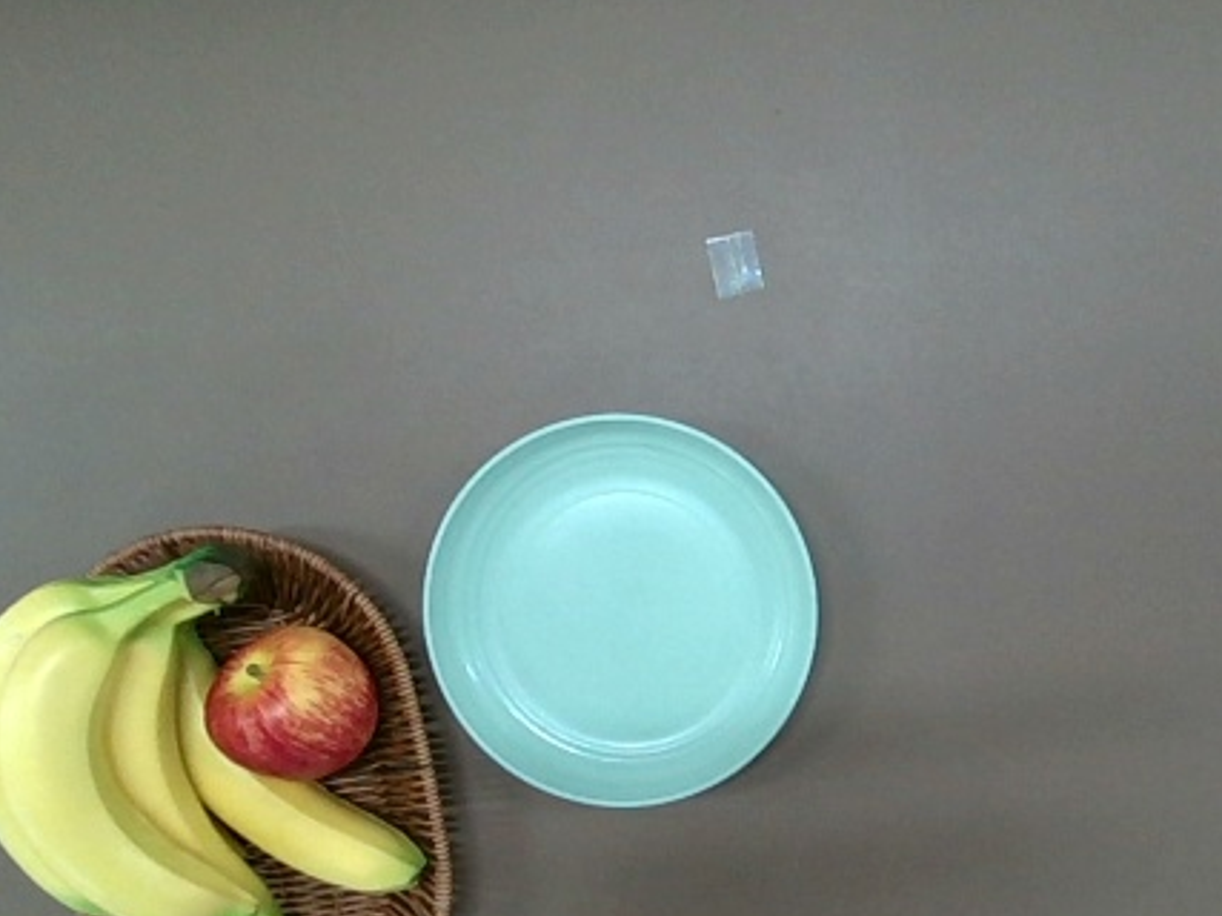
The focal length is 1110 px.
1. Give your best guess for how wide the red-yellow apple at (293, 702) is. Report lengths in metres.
0.072 metres
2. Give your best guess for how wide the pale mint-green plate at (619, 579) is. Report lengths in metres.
0.196 metres
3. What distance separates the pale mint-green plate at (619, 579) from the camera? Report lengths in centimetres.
56.8 centimetres
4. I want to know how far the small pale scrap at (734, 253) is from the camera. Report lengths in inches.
21.8 inches
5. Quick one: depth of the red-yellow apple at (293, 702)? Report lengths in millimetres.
518 millimetres
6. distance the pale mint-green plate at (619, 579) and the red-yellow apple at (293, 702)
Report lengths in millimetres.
166 millimetres
